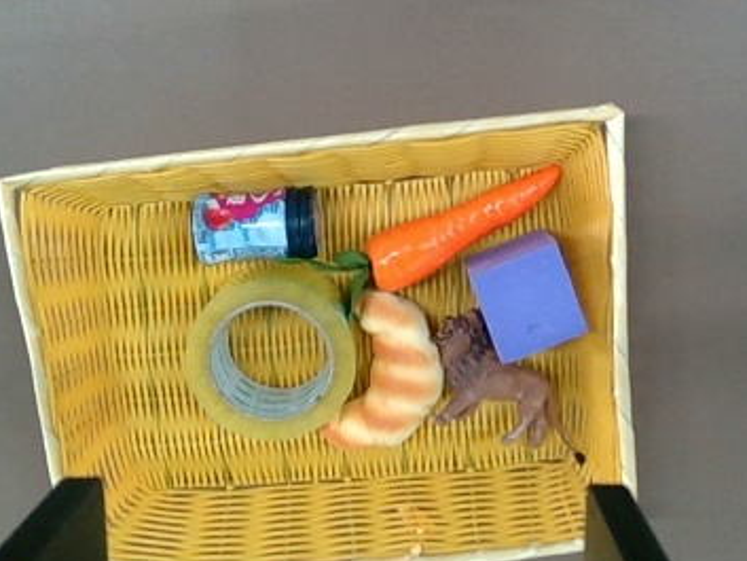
If the photo were rotated a quarter turn clockwise, would the tape end up nearer the bottom or top?

top

Would cropping away the left half of the photo leave the tape in it?

no

